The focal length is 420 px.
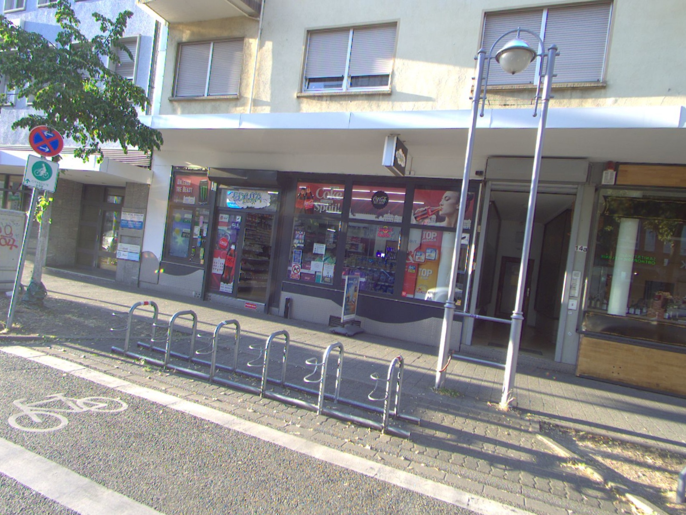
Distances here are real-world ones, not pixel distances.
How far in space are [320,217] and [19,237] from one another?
20.8 feet

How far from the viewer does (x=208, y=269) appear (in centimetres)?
1063

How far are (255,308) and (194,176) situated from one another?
3756mm

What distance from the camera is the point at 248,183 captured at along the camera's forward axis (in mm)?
9982

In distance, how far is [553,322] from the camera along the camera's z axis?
33.3ft

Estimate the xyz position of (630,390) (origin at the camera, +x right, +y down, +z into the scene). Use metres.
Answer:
(4.73, 2.11, 6.91)

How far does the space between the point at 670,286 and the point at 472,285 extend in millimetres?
14633

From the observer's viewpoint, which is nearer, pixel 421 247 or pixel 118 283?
pixel 421 247

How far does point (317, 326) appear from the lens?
9241mm

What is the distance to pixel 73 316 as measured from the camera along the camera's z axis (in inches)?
286

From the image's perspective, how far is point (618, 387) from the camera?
6.97 meters

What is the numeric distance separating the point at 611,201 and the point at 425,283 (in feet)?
11.6

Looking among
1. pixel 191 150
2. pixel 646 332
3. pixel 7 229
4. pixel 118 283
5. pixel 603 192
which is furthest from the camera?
pixel 118 283

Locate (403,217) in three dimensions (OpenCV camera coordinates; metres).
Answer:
(1.25, -0.79, 8.79)

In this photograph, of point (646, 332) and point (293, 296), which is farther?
point (293, 296)

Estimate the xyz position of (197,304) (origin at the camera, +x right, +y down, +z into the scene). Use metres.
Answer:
(-3.48, 1.08, 10.12)

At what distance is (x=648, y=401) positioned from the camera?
638 centimetres

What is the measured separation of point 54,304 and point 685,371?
1092 cm

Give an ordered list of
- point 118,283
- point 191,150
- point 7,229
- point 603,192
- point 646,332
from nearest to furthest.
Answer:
1. point 646,332
2. point 603,192
3. point 7,229
4. point 191,150
5. point 118,283

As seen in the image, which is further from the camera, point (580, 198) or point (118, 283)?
point (118, 283)

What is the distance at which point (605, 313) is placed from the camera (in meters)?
8.91

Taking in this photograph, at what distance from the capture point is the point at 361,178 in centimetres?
916

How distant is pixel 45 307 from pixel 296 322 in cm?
464
